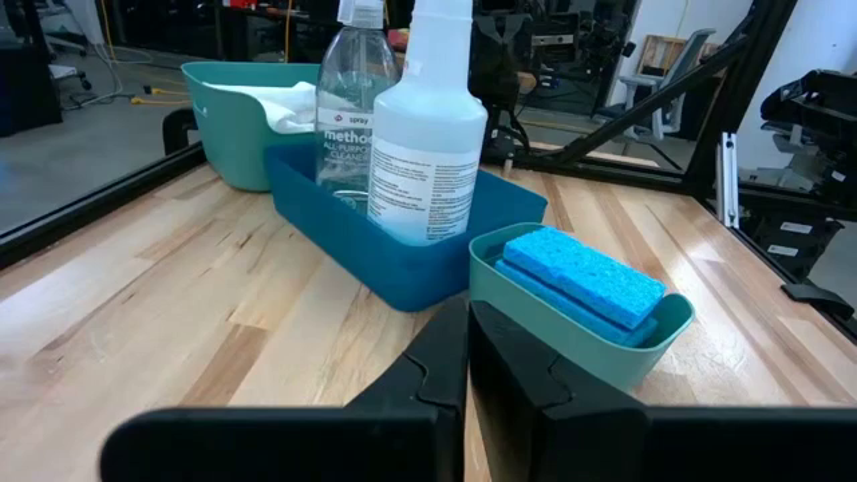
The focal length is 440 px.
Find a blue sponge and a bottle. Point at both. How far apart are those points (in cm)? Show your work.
Blue sponge: pixel (617, 292), depth ~ 28.9 cm
Bottle: pixel (430, 114), depth ~ 29.6 cm
Gap across the image ~ 17.4 cm
Depth gap = 29.6 - 28.9 = 0.7 cm
Straight-line distance = sqrt(gap across the image**2 + depth gap**2) = sqrt(17.4**2 + 0.7**2) = 17.4 cm
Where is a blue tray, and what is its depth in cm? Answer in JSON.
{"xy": [415, 275], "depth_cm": 33.9}
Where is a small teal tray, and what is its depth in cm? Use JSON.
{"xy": [617, 363], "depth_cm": 26.2}
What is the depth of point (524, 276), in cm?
31.4
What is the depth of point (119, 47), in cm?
506.5
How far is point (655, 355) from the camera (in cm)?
26.3
